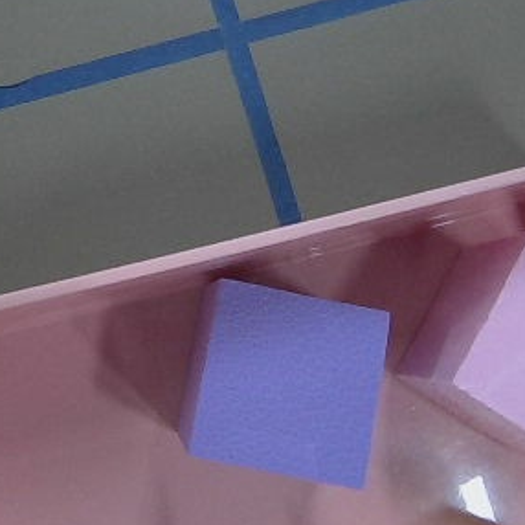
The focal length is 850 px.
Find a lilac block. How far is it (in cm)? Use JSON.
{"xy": [287, 364], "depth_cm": 29.4}
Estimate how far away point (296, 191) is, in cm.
36.6
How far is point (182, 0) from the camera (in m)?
0.371
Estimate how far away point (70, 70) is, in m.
0.363
